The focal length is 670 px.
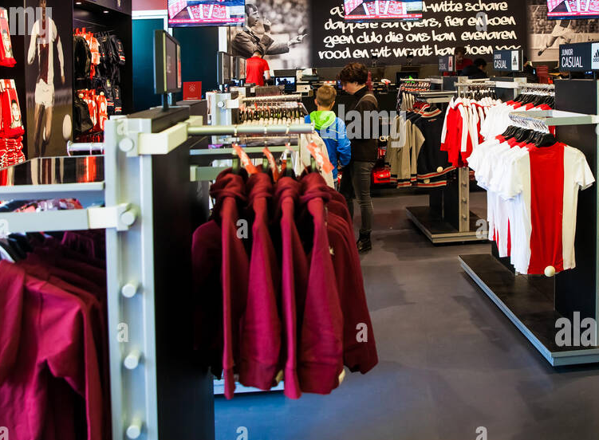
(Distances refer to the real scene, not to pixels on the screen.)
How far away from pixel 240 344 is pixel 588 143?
2.70 m

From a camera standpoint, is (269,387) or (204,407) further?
(204,407)

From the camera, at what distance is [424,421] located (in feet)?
11.2

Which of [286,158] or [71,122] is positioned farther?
[71,122]

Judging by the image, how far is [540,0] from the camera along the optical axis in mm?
13048

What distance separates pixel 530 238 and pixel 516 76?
152 inches

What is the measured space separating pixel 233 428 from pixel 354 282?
1665mm

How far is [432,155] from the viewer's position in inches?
282

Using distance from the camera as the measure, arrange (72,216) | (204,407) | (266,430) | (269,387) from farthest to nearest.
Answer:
(266,430)
(204,407)
(269,387)
(72,216)

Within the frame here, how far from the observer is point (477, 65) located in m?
8.44

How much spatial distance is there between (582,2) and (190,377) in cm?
975

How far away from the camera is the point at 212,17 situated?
999 centimetres

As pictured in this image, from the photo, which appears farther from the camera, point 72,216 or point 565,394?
point 565,394

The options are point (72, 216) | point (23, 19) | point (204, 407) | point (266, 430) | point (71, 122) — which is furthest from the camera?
point (71, 122)

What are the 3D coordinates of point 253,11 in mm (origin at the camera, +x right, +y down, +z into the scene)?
(-905, -4115, 13102)

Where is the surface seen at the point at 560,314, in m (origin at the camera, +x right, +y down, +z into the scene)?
(1.70, 0.62, 4.30)

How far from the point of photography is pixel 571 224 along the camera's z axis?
3.78m

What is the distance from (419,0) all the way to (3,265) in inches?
367

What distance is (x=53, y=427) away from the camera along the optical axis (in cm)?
173

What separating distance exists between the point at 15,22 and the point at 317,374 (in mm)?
6041

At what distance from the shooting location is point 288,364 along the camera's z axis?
1.88 m

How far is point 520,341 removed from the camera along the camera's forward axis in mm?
4290

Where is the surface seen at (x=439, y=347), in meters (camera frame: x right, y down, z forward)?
(0.90, 0.81, 4.30)
